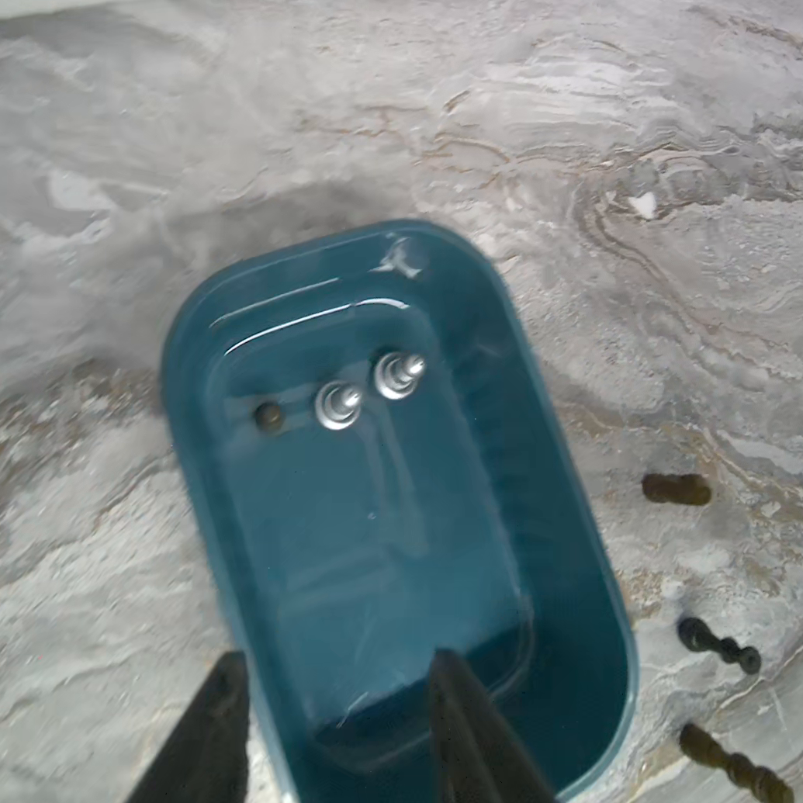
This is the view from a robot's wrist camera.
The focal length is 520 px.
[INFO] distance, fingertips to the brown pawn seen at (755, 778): 0.29 m
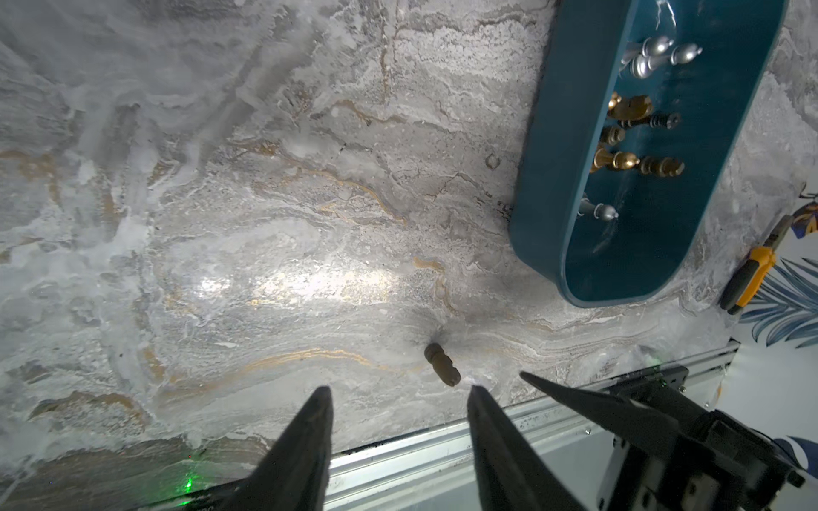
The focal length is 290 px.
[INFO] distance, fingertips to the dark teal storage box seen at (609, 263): 0.27 m
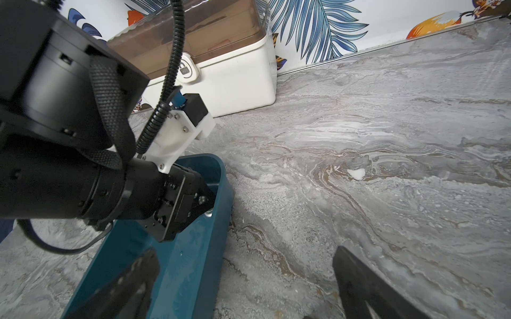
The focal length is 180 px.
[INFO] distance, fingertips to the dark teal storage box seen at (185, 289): 0.19 m
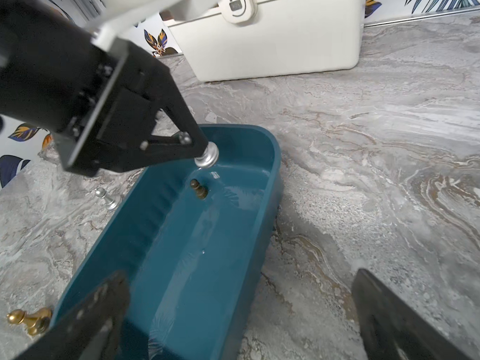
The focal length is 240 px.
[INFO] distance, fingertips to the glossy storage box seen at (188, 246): 0.20 m
